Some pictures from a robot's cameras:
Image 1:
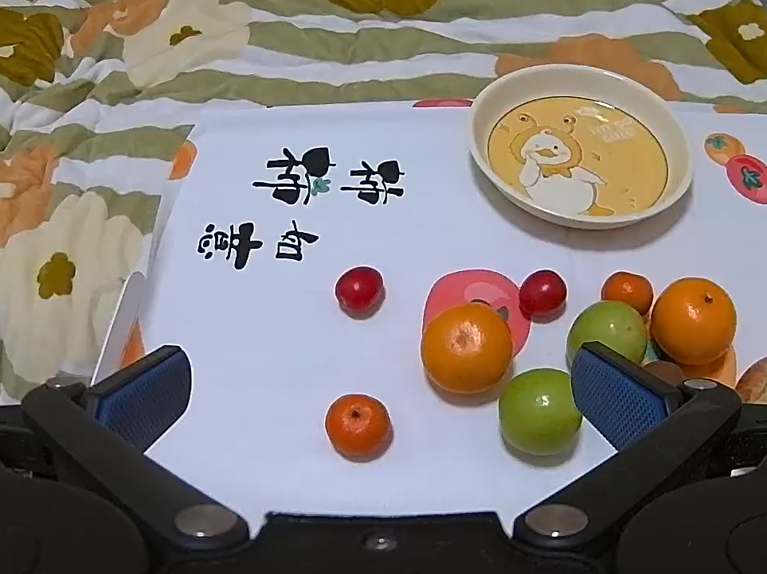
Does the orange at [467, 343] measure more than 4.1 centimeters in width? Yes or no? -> yes
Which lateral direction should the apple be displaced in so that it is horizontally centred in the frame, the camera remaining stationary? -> left
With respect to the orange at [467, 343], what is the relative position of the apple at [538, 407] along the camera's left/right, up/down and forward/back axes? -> 3.7 centimeters right, 3.2 centimeters down, 3.4 centimeters back
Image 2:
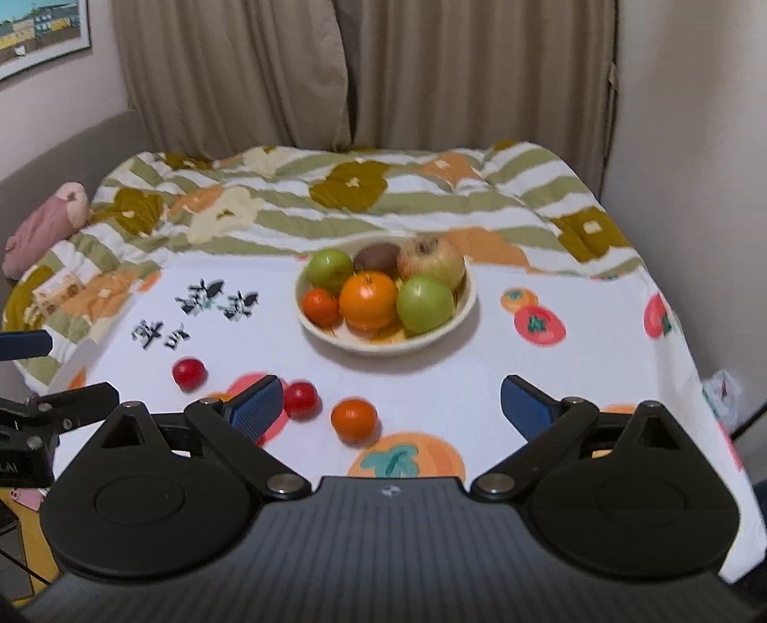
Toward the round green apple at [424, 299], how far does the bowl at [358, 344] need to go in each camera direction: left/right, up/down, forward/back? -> 5.9 centimeters right, 3.9 centimeters up, 0.6 centimeters forward
